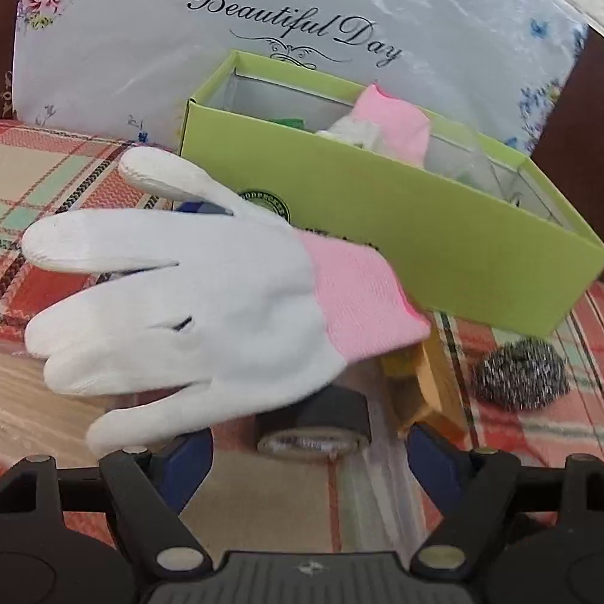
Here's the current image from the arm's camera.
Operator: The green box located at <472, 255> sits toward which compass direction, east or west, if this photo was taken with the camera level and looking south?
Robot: west
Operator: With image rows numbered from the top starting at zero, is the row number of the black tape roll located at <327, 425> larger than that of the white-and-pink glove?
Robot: yes
